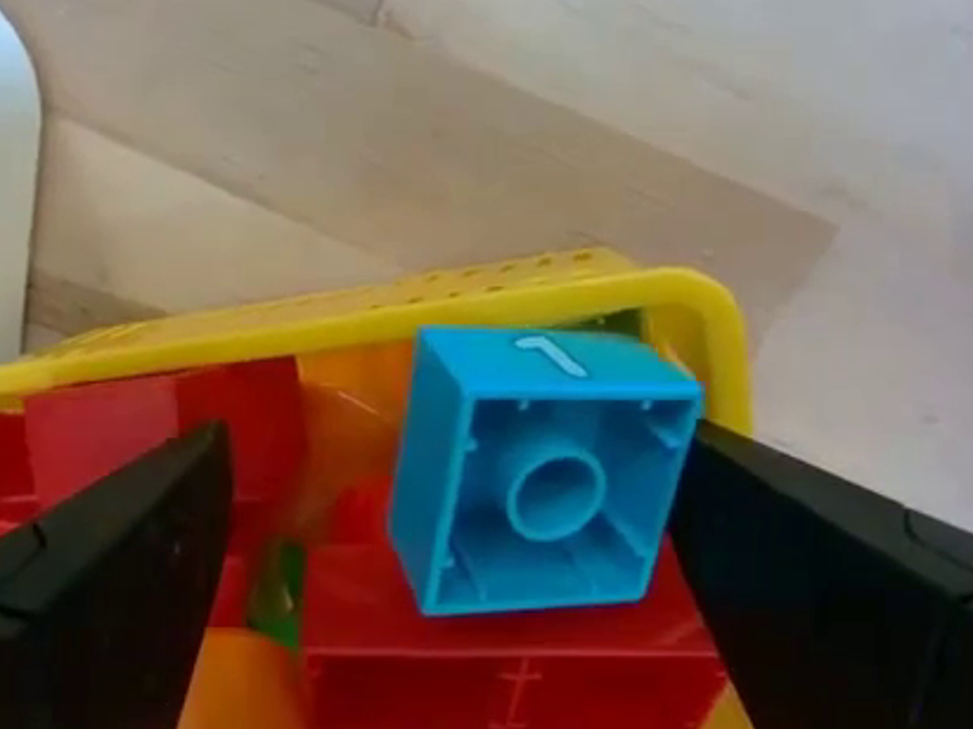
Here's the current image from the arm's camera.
how wide is the blue block, more than 0.02 m?
(a) No
(b) Yes
Answer: b
Tell me the distance from the camera to the yellow basket.
(a) 0.111 m
(b) 0.065 m
Answer: a
